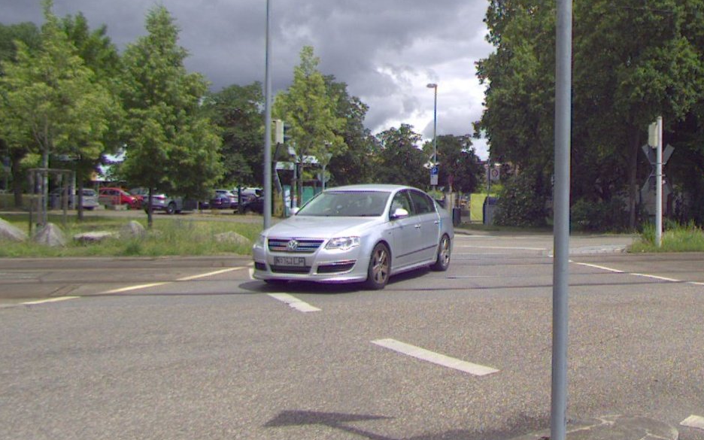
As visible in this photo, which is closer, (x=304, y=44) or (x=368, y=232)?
(x=368, y=232)

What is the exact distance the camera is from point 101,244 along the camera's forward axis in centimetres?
1641

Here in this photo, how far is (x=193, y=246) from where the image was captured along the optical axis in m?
15.9

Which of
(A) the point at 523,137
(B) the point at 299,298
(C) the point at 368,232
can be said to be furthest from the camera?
(A) the point at 523,137

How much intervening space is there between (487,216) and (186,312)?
3405 centimetres

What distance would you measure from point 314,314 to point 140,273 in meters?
4.62

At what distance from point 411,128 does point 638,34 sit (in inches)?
1867

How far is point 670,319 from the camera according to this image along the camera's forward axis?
766 cm

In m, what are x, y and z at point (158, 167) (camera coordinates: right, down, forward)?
(-7.24, -1.97, 29.66)

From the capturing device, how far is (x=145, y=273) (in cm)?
1182

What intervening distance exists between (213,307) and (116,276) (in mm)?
3592

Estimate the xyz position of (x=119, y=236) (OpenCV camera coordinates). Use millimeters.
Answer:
(-4894, 320, 16800)

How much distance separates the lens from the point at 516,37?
4103cm

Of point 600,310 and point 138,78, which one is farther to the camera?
point 138,78

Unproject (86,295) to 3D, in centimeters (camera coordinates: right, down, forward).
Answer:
(-314, 86, 956)

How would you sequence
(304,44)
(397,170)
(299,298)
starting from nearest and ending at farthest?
(299,298) → (304,44) → (397,170)

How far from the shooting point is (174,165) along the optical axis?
1206 inches

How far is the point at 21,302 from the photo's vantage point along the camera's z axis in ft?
29.1

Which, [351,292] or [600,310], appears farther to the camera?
[351,292]

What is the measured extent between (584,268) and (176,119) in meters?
20.5

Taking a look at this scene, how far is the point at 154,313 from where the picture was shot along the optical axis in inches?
320

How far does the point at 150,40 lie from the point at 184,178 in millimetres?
5419

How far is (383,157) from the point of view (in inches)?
3069
